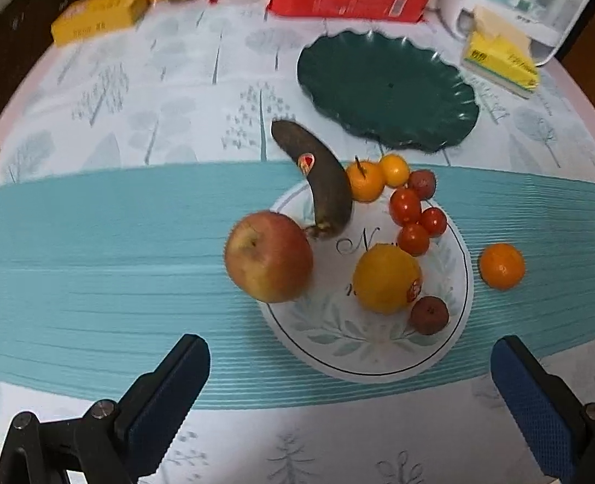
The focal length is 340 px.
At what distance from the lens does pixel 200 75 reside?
1.304 ft

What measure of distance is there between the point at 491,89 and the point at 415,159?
25.6cm

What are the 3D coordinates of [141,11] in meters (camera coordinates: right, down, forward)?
(-0.317, -0.430, 0.481)

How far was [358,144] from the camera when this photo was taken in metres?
0.356

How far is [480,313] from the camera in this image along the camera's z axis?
0.908 ft

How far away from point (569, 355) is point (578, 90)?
0.644 metres

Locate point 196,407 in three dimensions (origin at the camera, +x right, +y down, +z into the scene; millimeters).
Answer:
(-82, 127, 232)

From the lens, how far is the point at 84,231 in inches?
11.45

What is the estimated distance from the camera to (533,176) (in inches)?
14.24

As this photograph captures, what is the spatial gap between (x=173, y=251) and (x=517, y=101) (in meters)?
0.554

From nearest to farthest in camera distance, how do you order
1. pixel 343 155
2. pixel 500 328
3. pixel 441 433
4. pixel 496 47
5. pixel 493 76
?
pixel 441 433 → pixel 500 328 → pixel 343 155 → pixel 496 47 → pixel 493 76

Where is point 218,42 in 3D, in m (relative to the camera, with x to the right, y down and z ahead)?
(-0.130, -0.299, 0.438)

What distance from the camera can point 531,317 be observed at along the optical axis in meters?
0.276

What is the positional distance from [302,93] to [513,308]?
344 millimetres

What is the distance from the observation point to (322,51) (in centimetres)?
40.7

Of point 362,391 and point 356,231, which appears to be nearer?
point 362,391

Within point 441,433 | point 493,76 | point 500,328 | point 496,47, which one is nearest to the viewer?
point 441,433

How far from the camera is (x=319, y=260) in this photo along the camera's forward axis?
293 millimetres

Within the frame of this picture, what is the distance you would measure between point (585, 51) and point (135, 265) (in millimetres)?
2554

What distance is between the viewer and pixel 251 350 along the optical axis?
0.255 meters

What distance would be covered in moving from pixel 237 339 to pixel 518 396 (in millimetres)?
216

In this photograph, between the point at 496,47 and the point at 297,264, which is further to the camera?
the point at 496,47

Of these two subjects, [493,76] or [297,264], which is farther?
[493,76]
